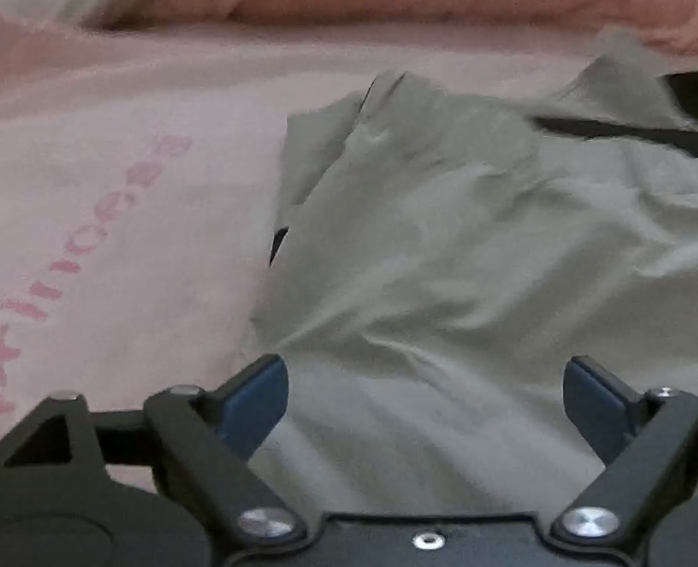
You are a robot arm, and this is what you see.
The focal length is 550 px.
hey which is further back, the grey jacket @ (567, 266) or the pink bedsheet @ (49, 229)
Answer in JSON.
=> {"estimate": "pink bedsheet"}
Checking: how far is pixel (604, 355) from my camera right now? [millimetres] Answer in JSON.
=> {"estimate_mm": 201}
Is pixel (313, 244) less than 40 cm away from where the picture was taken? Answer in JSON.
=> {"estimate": true}
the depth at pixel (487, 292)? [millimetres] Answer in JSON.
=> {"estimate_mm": 225}
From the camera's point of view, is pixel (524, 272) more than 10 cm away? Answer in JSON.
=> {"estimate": true}
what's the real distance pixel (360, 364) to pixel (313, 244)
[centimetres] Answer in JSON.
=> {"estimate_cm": 6.6}
